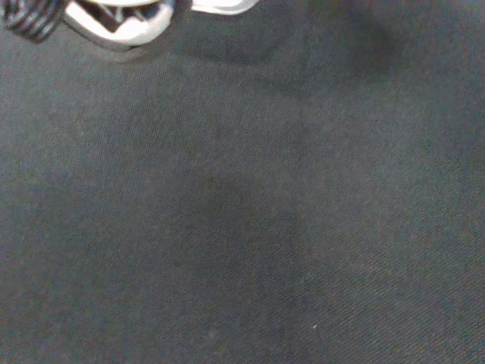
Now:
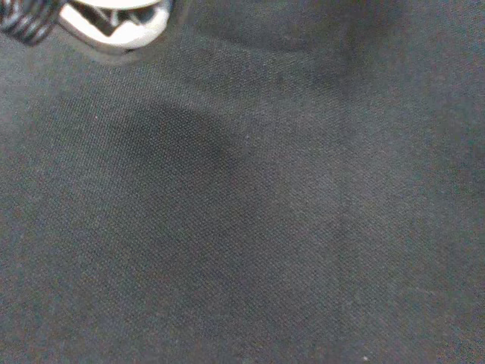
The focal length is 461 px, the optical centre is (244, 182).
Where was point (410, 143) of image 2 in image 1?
[358, 139]
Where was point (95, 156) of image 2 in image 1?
[82, 167]
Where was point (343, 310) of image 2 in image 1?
[296, 287]
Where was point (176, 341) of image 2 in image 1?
[154, 319]
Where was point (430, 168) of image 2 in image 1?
[375, 160]
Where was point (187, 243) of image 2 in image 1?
[162, 236]
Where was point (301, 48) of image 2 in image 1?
[262, 59]
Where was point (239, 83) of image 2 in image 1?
[206, 94]
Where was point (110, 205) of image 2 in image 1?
[96, 208]
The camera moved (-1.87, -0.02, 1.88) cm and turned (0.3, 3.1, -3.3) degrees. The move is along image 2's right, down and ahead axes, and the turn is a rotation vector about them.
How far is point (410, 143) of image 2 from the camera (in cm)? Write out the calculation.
In image 1: (358, 139)
Lens distortion: small
Corrected for the turn = (358, 139) rotated by (-0.3, -3.1, 3.3) degrees = (334, 148)
Shift in x = 334 − 410 = -76 px
Pixels from centre = 334 − 244 = 90 px
Depth = (focal length × move right − pixels from centre × move ahead) ÷ shift = (461 × (-1.87) − 90 × 1.88) ÷ (-76) = (-862.07 − 169.2) ÷ (-76) = -1031.27 ÷ (-76) = 13.6 cm
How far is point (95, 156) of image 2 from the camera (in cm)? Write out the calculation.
In image 1: (82, 167)
Lens distortion: small
Corrected for the turn = (82, 167) rotated by (-0.3, -3.1, 3.3) degrees = (55, 159)
Shift in x = 55 − 95 = -40 px
Pixels from centre = 55 − 244 = -189 px
Depth = (focal length × move right − pixels from centre × move ahead) ÷ shift = (461 × (-1.87) − (-189) × 1.88) ÷ (-40) = (-862.07 − (-355.32)) ÷ (-40) = -506.75 ÷ (-40) = 12.7 cm
